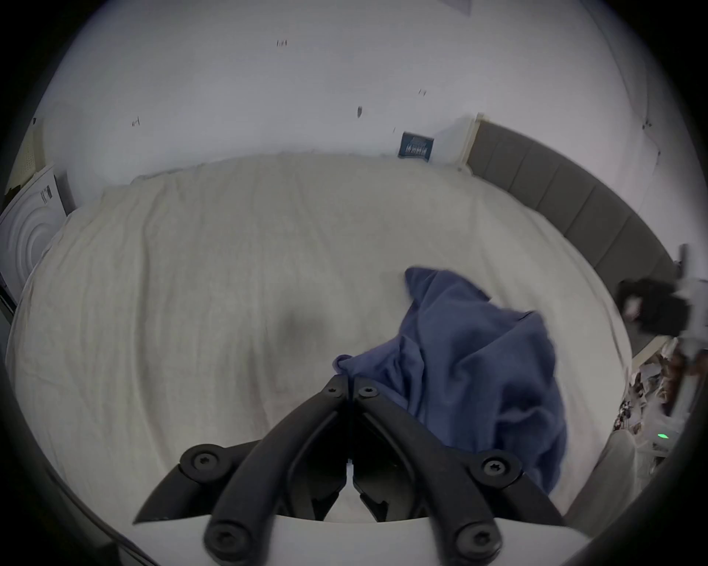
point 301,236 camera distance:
293 mm.
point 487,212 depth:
473 mm.
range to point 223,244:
258 mm.
